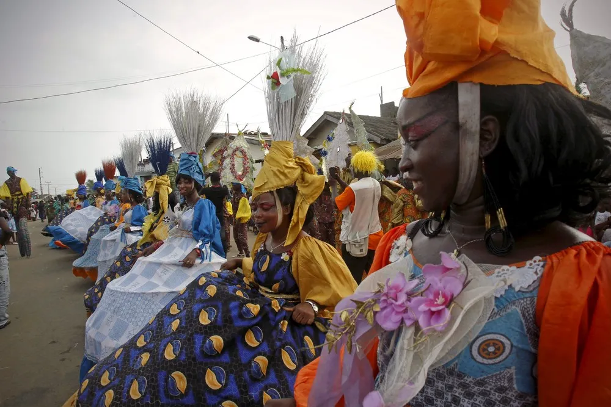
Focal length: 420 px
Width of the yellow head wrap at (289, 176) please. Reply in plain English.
30.6 cm or so.

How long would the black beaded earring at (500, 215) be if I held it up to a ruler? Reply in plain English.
14.7 cm or so.

